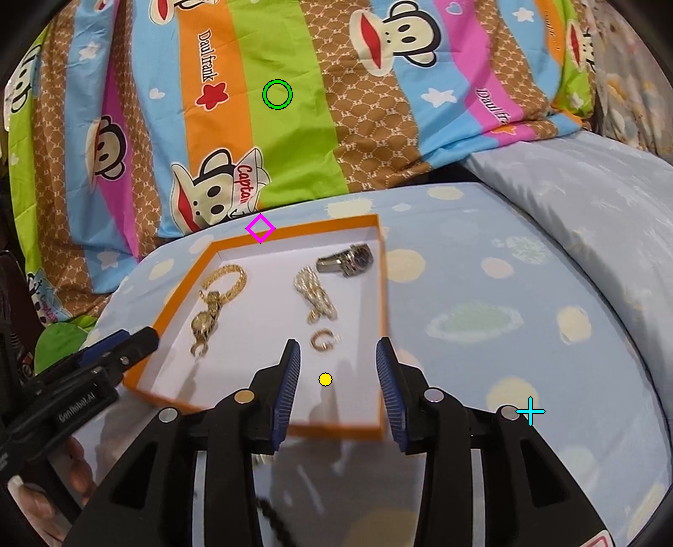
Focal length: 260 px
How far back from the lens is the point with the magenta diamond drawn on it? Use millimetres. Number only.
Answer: 362
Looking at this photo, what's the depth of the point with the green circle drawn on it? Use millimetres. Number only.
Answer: 381
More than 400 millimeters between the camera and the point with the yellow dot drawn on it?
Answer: No
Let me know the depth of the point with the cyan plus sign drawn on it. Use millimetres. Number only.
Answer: 110
